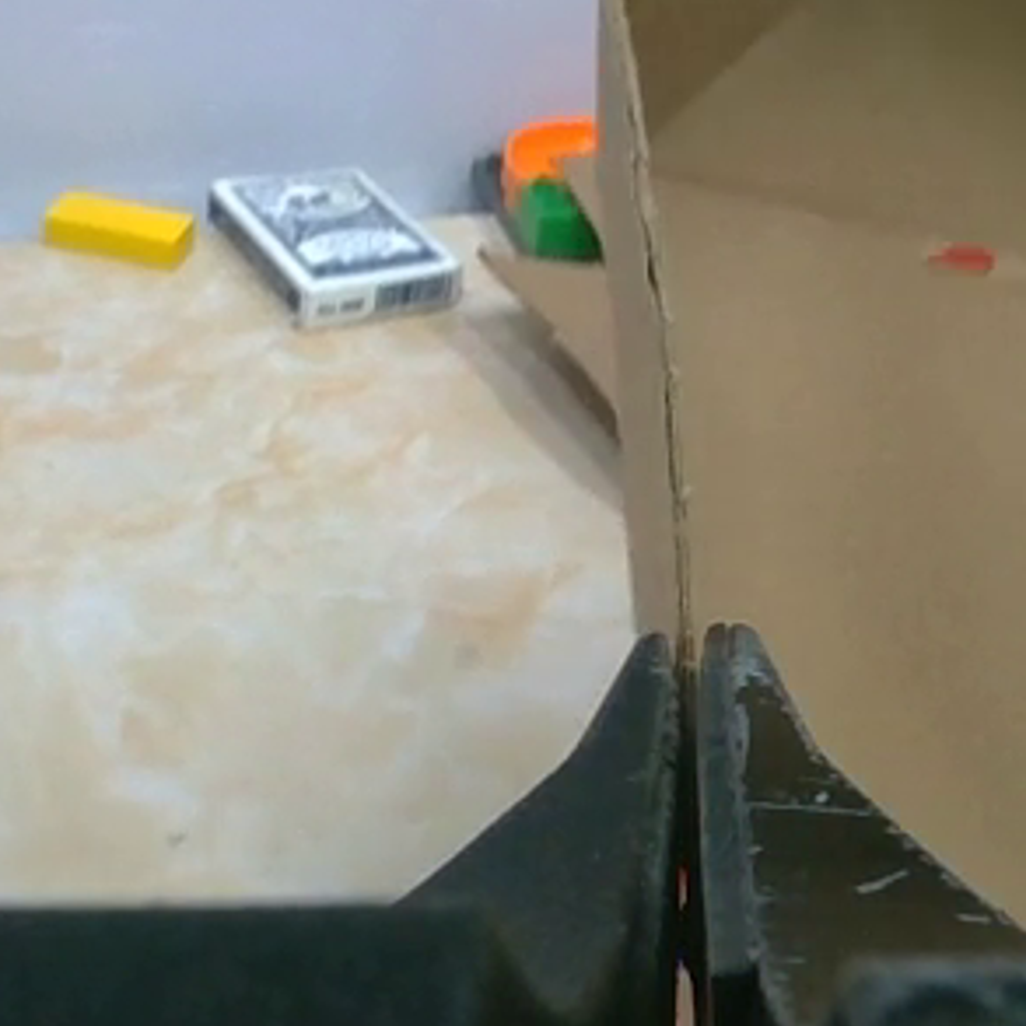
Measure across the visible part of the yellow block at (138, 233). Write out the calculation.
Actual size ≈ 5.5 cm
Endpoints: (47, 215), (191, 244)
Apparent size = √((191 - 47)² + (244 - 215)²) = 147 px
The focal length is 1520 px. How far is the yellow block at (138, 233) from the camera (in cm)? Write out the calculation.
Depth = focal length · actual size / apparent size = 1520 · 5.5 / 147 = 56.9 cm
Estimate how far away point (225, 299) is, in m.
0.567
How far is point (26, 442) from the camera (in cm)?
47.2
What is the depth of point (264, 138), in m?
0.639
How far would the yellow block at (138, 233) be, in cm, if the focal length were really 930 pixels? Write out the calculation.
Depth = focal length · actual size / apparent size = 930 · 5.5 / 147 = 34.8 cm
